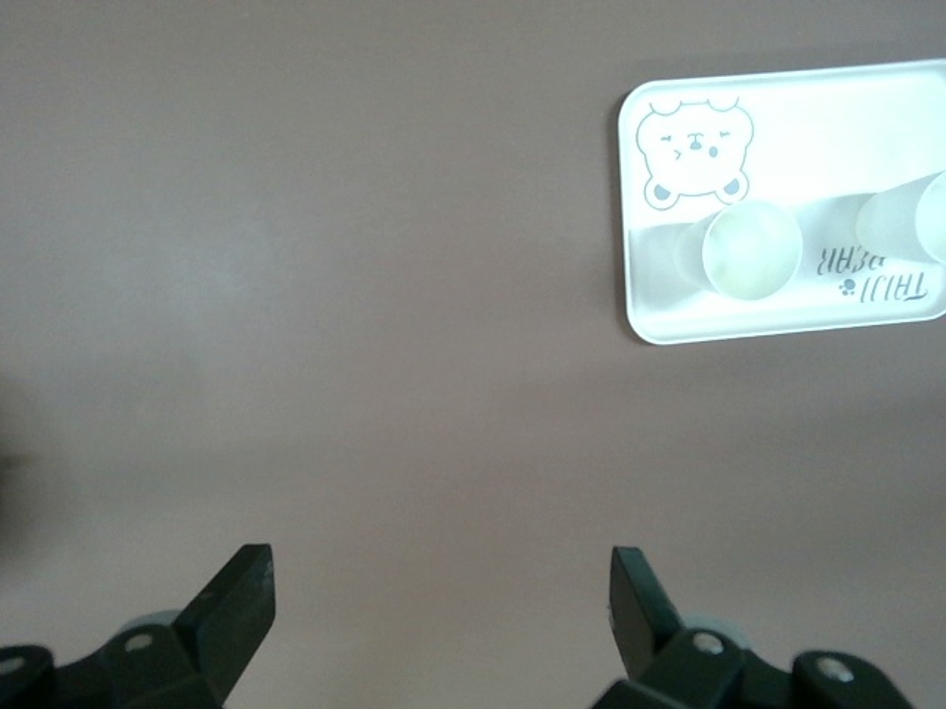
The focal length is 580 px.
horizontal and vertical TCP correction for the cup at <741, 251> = Right: 24 cm, up: 13 cm.
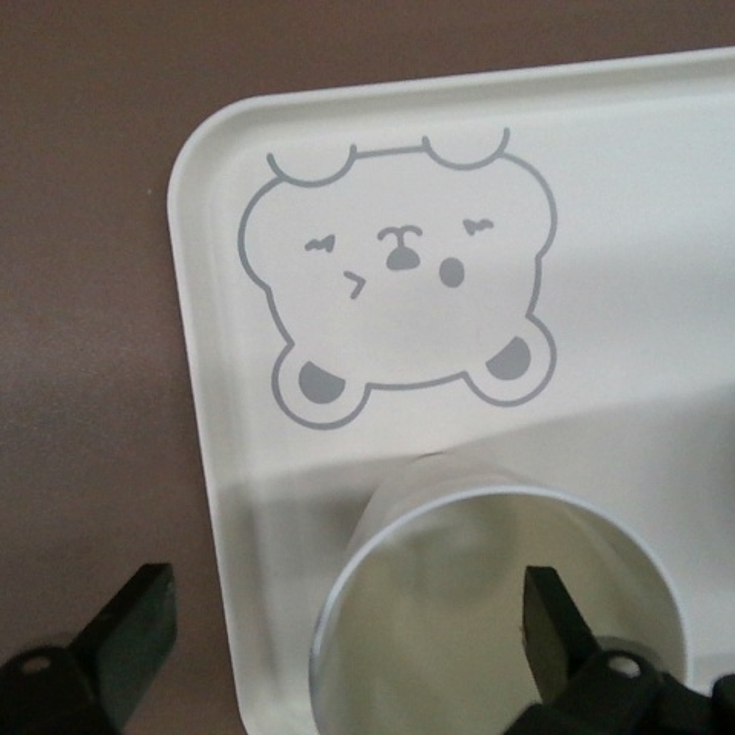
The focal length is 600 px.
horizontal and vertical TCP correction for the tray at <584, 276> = Right: 8 cm, up: 9 cm.
